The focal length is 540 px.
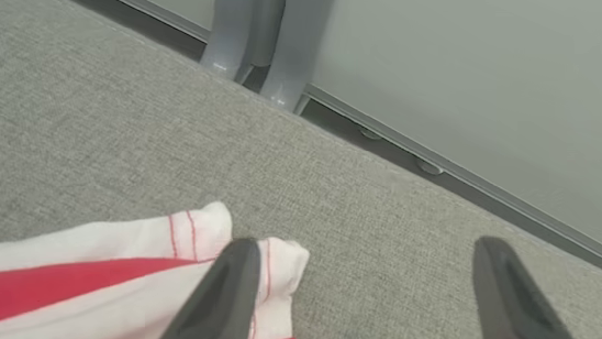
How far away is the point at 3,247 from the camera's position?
0.497ft

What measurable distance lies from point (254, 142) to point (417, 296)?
0.266 feet

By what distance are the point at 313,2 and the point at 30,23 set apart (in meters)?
0.31

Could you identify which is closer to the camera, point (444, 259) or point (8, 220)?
point (8, 220)

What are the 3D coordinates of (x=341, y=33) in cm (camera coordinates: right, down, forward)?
(3.8, -12.4, 50.5)

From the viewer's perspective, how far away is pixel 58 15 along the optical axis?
22.0 centimetres

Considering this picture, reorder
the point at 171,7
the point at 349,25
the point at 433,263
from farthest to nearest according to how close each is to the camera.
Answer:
the point at 171,7 > the point at 349,25 > the point at 433,263

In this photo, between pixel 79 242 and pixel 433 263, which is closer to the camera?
pixel 79 242

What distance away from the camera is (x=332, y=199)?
0.637ft

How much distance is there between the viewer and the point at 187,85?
215 mm

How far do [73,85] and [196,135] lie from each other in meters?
0.04

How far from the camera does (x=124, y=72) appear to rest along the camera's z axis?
209 mm

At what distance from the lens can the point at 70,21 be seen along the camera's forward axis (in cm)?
22.0

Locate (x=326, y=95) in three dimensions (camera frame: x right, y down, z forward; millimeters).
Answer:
(28, -76, 571)

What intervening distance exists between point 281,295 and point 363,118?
1.401 feet

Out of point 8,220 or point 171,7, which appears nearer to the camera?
point 8,220

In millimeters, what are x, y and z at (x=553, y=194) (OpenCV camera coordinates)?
(256, 25, 528)

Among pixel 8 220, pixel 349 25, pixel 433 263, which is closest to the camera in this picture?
pixel 8 220

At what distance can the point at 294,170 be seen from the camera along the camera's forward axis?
0.20 m

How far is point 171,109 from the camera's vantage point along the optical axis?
203 millimetres

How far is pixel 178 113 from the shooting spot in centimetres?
20.3

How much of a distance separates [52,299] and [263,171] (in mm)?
78

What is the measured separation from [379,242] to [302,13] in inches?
13.79
